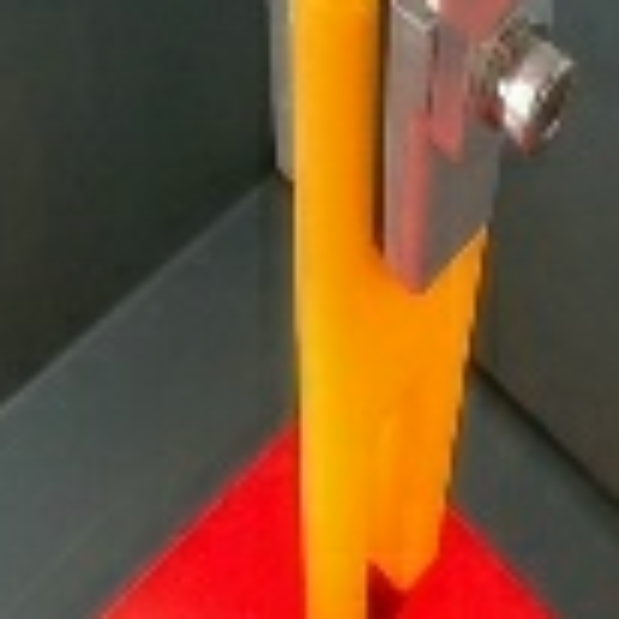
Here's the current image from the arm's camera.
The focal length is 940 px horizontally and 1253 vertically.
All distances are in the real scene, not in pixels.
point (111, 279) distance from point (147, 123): 0.048 m
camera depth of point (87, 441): 0.344 m
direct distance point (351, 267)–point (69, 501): 0.215 m
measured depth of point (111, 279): 0.371 m
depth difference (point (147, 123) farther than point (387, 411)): 0.184 m
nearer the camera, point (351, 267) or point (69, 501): point (351, 267)
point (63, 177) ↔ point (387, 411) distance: 0.201 m
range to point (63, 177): 0.341 m
